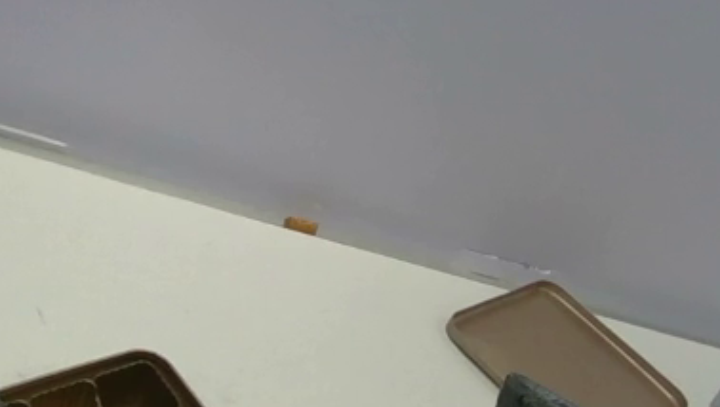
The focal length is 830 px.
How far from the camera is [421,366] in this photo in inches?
27.37

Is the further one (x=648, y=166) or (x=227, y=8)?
(x=648, y=166)

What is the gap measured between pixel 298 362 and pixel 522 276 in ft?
1.050

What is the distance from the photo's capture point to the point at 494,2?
2.361ft

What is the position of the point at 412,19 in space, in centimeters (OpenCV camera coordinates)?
(4.1, -15.2, 72.0)

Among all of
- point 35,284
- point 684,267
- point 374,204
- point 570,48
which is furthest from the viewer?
point 684,267

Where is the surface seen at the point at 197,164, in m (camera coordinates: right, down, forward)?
(-0.155, -0.036, 0.776)

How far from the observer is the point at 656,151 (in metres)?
0.816

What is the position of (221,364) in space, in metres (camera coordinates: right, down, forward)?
(-0.103, 0.120, 0.601)

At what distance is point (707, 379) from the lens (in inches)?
33.97

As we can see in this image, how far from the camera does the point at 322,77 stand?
0.741 meters

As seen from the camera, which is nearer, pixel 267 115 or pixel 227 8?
pixel 227 8

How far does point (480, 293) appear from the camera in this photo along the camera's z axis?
2.687 ft

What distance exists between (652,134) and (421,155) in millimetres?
213

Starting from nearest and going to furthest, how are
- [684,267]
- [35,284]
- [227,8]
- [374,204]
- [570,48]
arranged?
[35,284] < [227,8] < [570,48] < [374,204] < [684,267]

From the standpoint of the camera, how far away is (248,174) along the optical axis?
0.787 meters

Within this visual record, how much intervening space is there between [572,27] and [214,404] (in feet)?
1.432

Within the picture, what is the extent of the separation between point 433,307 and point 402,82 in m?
0.205

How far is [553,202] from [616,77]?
135 millimetres

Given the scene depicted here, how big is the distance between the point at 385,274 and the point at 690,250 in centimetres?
33.1

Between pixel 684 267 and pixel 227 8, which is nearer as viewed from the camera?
pixel 227 8

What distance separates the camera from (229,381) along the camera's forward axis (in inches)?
23.25

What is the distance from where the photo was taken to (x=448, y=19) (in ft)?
2.375
